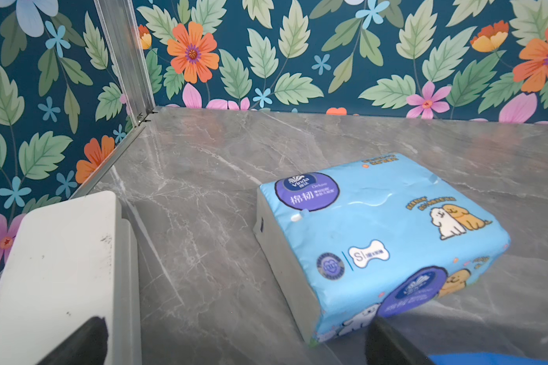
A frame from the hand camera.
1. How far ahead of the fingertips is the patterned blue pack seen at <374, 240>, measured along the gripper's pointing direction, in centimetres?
7
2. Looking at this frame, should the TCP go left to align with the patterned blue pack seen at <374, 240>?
no
